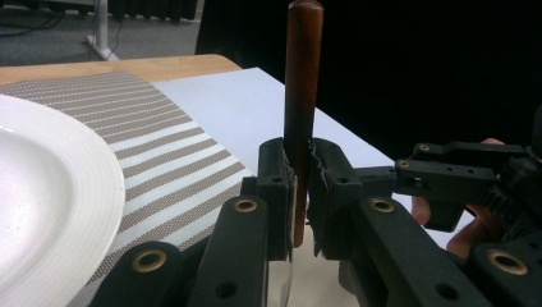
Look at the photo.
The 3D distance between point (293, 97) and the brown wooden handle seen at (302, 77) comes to 0.9 cm.
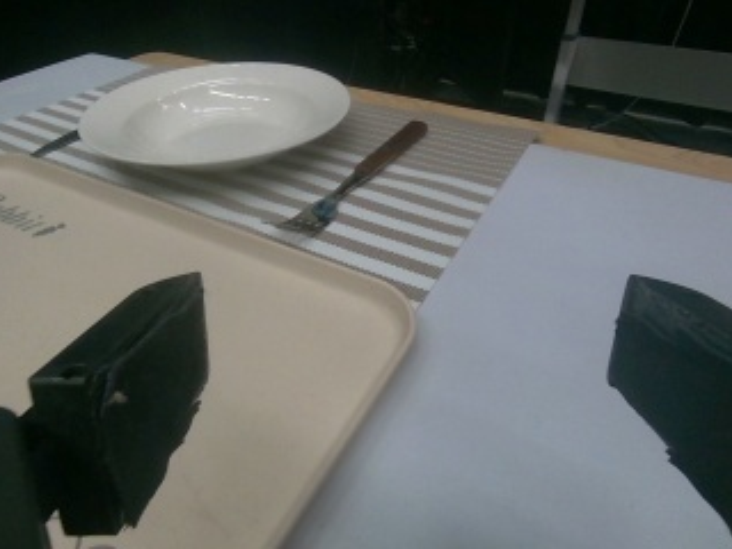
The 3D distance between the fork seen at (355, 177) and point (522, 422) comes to 21.8 cm.
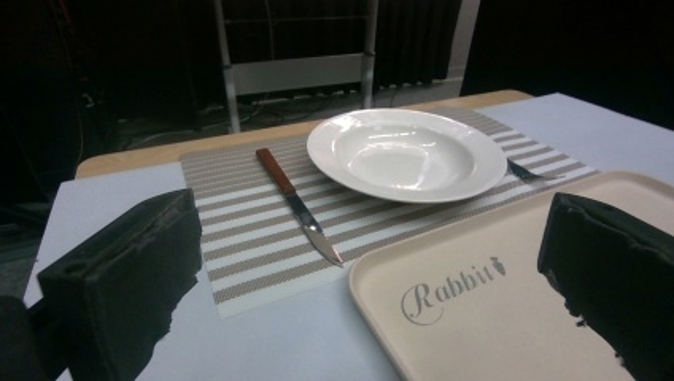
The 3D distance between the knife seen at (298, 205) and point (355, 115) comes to 17.2 cm.
